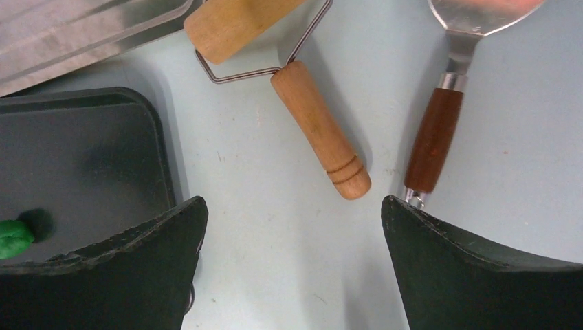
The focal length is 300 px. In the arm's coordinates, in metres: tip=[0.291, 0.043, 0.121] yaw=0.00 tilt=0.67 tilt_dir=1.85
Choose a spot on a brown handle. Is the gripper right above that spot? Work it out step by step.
Brown handle: at (292, 82)
Where the gripper would land: (318, 161)
Gap right in the picture ≈ -0.018 m
Gap up in the picture ≈ 0.060 m
Picture right, in the arm's axes = (cos(yaw), sin(yaw)) = (cos(0.00), sin(0.00)) = (1.000, 0.000)
Picture up, in the arm's axes = (-sin(yaw), cos(yaw)) = (0.000, 1.000)
Move = gap right × picture right + gap up × picture up = -0.018 × (1.000, 0.000) + 0.060 × (0.000, 1.000) = (-0.018, 0.060) m
Goal = tip + move = (0.291, 0.043) + (-0.018, 0.060) = (0.273, 0.103) m
Length of the move = √((-0.018)² + 0.060²) = 0.063 m
Lined up (within 0.02 m)? 0.063 ≥ 0.02, so no
